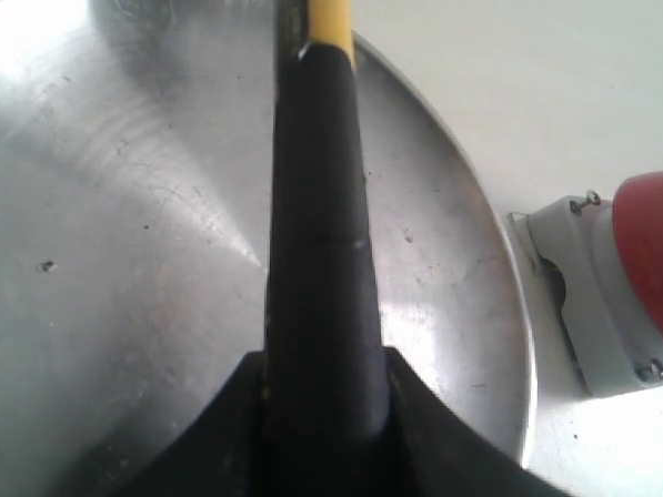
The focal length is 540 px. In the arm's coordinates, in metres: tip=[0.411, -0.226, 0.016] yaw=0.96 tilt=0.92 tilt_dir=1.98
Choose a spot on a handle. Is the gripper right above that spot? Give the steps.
Handle: at (322, 254)
Spot straight below the gripper: (243, 401)
Gap right in the image: about -0.021 m, after correcting for the viewing angle (in raw pixels, the point is right of the landing spot)
Gap up in the image: about 0.017 m
Image right, in the arm's axes = (cos(yaw), sin(yaw)) = (cos(0.96), sin(0.96)) = (0.574, 0.819)
Image up, in the arm's axes = (-sin(yaw), cos(yaw)) = (-0.819, 0.574)
Move = gap right * image right + gap up * image up = -0.021 * (0.574, 0.819) + 0.017 * (-0.819, 0.574) = (-0.026, -0.007) m
New position = tip + move = (0.411, -0.226) + (-0.026, -0.007) = (0.385, -0.233) m
Distance to move = sqrt((-0.026)^2 + (-0.007)^2) = 0.027 m
Lined up (within 0.02 m)? 0.027 >= 0.02, so no
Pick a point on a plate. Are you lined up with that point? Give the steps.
Plate: at (127, 277)
Spot straight below the gripper: (243, 401)
Gap right in the image: about -0.034 m
Gap up in the image: about 0.028 m
Image right, in the arm's axes = (cos(yaw), sin(yaw)) = (cos(0.96), sin(0.96)) = (0.574, 0.819)
Image up, in the arm's axes = (-sin(yaw), cos(yaw)) = (-0.819, 0.574)
Move = gap right * image right + gap up * image up = -0.034 * (0.574, 0.819) + 0.028 * (-0.819, 0.574) = (-0.042, -0.012) m
New position = tip + move = (0.411, -0.226) + (-0.042, -0.012) = (0.369, -0.238) m
Distance to move = sqrt((-0.042)^2 + (-0.012)^2) = 0.044 m
Lined up (within 0.02 m)? 0.044 >= 0.02, so no
